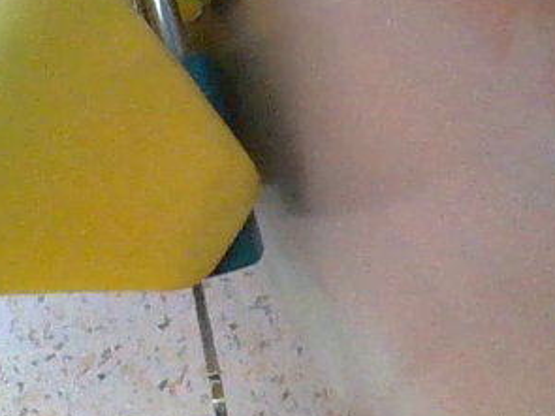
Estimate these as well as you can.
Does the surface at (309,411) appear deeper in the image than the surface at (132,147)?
yes
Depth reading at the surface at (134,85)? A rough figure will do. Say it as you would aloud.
six centimetres
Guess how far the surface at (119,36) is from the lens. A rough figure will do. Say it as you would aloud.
six centimetres
